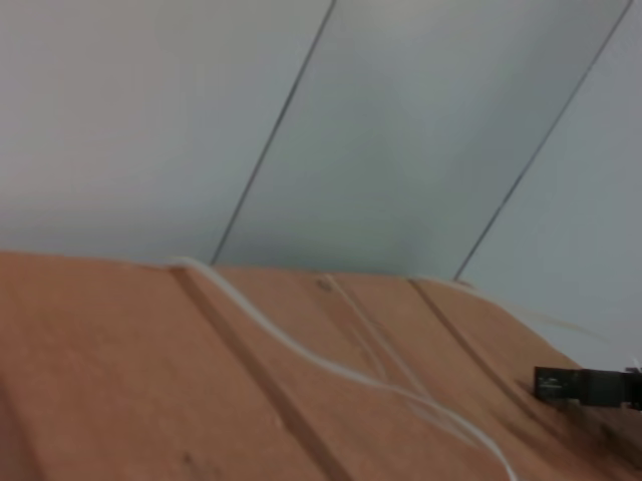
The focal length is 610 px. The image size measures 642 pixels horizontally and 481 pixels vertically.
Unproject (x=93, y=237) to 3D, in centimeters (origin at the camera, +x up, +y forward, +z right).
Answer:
(0.6, 67.8, -24.3)

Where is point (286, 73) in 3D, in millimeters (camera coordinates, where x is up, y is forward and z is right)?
(190, 686, -31)

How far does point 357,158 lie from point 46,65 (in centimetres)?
38.4

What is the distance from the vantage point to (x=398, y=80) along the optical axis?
0.763 m

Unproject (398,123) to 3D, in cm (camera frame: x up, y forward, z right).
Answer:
(15.6, 79.9, 11.0)

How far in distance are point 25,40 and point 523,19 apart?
0.600m

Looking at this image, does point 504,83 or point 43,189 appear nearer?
point 43,189

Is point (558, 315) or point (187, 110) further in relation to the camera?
point (558, 315)

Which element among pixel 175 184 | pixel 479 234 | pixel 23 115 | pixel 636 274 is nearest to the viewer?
pixel 23 115

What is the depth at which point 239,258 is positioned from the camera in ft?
2.598

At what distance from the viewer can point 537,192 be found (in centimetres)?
95.8

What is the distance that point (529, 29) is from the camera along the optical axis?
0.821 m

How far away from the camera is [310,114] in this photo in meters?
0.729

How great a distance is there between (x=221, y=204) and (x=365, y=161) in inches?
8.00

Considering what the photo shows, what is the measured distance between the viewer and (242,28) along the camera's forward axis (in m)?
0.637

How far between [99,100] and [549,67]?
0.619 meters

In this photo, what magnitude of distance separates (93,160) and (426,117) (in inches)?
16.82

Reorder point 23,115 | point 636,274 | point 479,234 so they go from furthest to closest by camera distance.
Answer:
point 479,234
point 636,274
point 23,115

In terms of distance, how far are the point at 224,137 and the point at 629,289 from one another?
0.586 meters

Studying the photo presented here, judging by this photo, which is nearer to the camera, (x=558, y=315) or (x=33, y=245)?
(x=33, y=245)

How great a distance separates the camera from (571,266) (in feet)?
2.983

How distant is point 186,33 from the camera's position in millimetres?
612

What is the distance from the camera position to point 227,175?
0.718 metres
